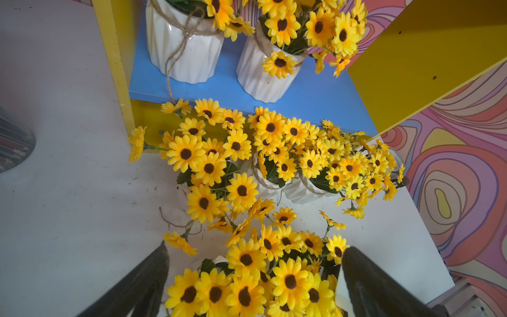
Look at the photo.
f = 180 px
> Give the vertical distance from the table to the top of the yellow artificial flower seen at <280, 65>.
about 243 mm
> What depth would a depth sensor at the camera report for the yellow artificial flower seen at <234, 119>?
about 231 mm
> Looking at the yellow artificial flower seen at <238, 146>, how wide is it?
about 34 mm
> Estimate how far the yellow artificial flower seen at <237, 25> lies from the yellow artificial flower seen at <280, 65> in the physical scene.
about 61 mm
